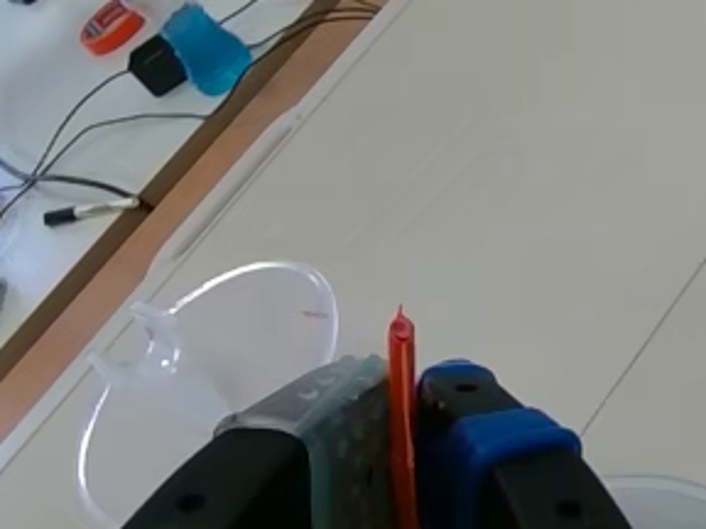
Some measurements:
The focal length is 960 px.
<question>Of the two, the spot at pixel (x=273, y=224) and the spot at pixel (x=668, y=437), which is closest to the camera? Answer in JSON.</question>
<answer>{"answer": "spot at pixel (x=668, y=437)"}</answer>
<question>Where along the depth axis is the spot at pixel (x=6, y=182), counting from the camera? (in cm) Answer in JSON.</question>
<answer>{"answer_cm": 121.6}</answer>
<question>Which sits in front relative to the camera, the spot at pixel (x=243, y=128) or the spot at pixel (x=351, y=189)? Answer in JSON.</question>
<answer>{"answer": "spot at pixel (x=351, y=189)"}</answer>
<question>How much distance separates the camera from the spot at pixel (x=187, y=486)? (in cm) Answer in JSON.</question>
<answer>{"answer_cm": 9.5}</answer>
